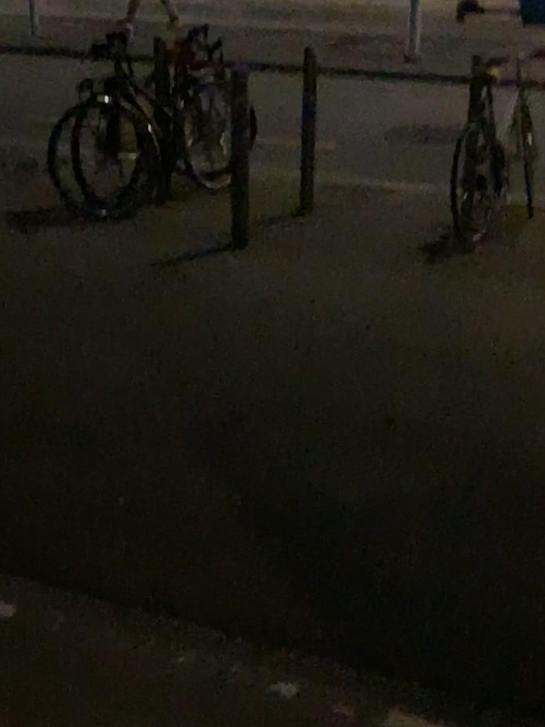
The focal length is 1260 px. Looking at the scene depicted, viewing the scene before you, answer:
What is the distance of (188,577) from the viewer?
3297 mm

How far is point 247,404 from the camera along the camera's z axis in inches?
177

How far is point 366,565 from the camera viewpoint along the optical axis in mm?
3385

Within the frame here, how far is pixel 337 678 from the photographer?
267 centimetres

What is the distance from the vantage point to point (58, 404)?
4449 mm

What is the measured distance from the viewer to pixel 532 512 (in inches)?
148

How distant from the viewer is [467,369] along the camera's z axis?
495cm

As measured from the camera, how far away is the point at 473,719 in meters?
2.56

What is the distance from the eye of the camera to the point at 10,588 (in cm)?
294
